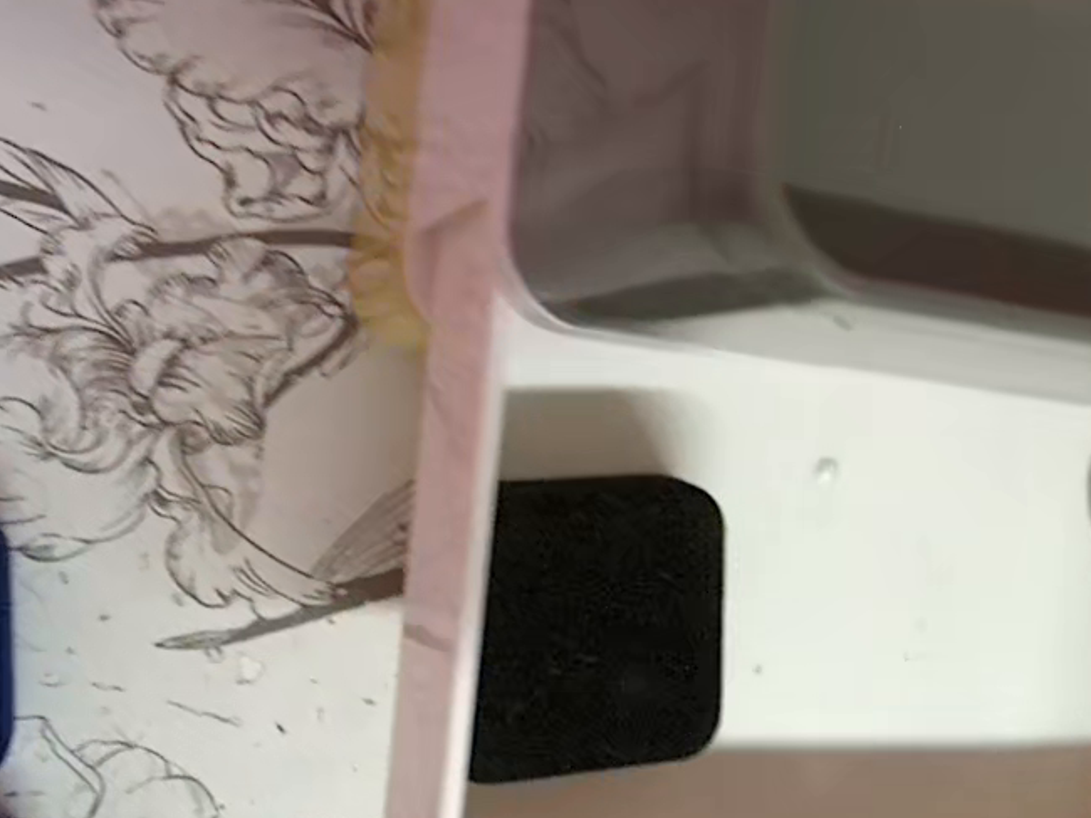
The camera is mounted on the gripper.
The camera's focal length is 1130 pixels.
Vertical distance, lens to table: 12in
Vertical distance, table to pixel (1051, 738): 3in
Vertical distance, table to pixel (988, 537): 3in
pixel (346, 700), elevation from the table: 0in
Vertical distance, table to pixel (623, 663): 4in
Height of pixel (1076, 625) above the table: 3in
